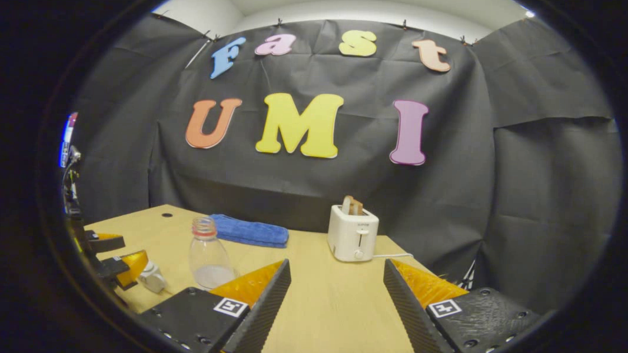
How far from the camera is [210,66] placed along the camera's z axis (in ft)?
2.856

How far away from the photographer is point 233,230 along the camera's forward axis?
2.027 feet

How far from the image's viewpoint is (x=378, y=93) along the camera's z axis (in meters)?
0.678

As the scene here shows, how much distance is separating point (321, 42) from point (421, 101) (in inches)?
24.30

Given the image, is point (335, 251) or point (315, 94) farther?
point (315, 94)

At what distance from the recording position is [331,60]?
73.2 centimetres

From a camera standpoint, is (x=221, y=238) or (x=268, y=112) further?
(x=268, y=112)

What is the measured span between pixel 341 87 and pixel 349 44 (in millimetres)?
339

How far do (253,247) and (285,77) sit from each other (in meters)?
0.801

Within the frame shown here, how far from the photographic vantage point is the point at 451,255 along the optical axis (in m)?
0.541

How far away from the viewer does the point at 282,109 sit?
0.752 meters

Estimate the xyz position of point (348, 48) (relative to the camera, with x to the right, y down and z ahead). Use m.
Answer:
(0.142, -0.725, 0.729)

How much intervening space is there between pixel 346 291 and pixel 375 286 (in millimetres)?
71

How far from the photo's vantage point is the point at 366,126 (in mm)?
677

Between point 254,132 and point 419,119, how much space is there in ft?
2.192

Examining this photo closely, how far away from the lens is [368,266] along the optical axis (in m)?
0.469

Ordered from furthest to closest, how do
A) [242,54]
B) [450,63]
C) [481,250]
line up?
1. [242,54]
2. [450,63]
3. [481,250]

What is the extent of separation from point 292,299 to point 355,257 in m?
0.243

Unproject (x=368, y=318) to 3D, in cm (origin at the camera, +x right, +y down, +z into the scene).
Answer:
(8.6, 29.3, 24.0)

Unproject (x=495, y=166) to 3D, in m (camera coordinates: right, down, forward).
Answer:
(0.671, -0.049, 0.463)

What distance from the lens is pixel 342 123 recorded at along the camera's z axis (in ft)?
2.294

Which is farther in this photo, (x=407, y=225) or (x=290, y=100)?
(x=290, y=100)

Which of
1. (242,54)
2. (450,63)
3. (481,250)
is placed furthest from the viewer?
(242,54)
